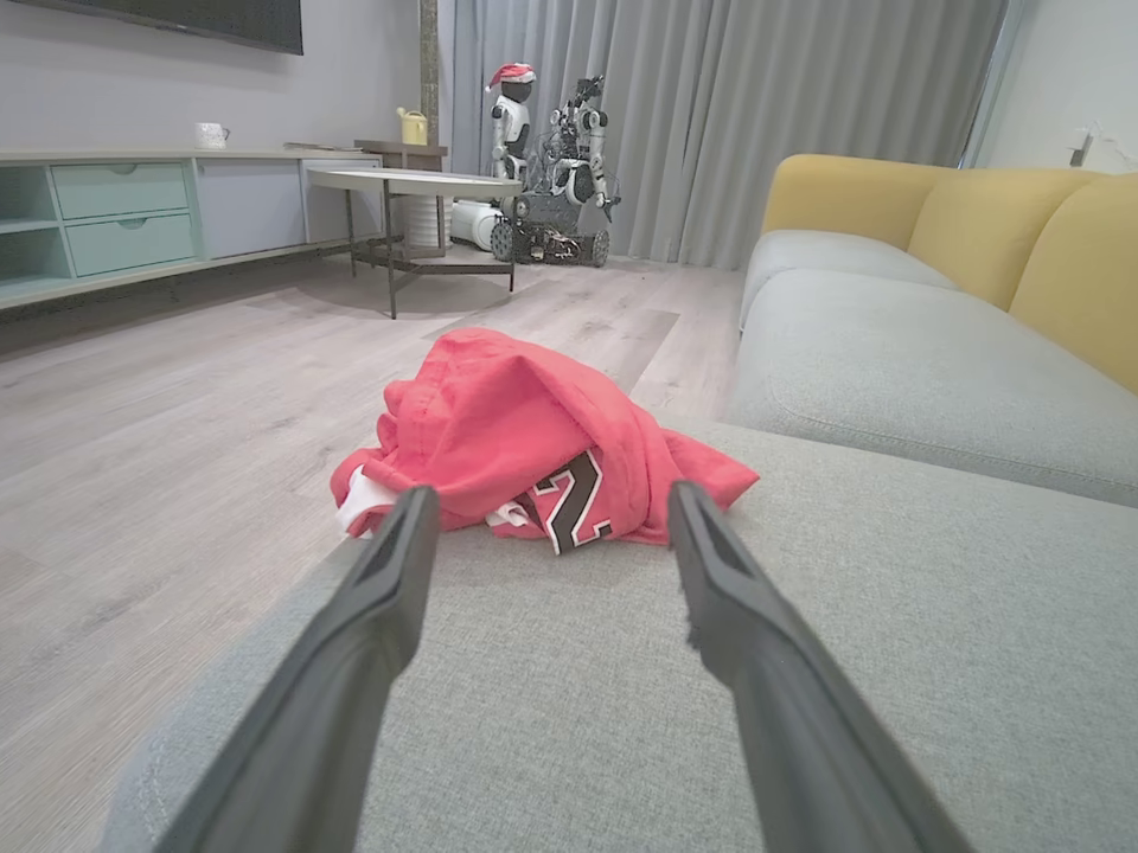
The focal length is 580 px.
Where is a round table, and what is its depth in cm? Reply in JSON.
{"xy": [417, 190], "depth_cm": 190.8}
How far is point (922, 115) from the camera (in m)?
3.05
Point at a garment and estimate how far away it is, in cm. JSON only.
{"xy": [524, 437], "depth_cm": 33.3}
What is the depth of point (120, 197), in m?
1.64
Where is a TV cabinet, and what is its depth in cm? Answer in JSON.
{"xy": [27, 225], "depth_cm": 143.3}
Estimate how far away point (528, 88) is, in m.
3.40
